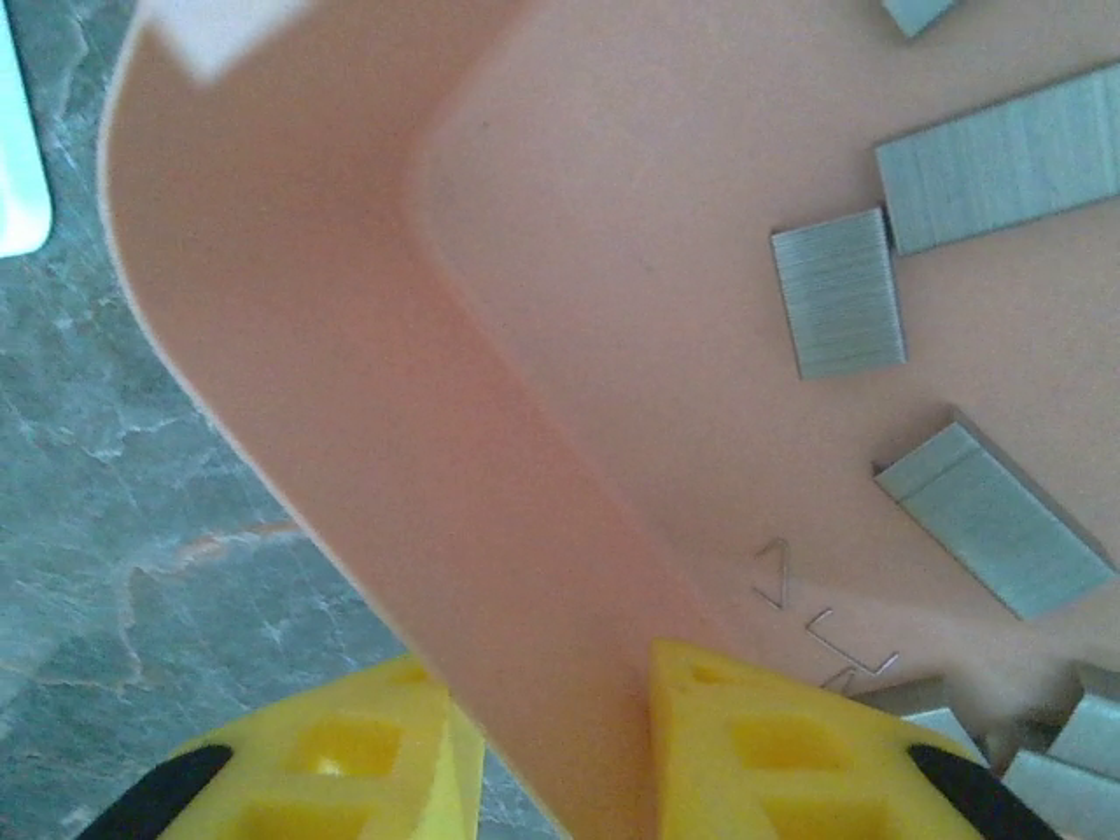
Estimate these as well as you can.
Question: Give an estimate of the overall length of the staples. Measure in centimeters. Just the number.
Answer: 1.9

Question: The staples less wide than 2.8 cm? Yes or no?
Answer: Yes.

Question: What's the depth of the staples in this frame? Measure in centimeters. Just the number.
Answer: 8.2

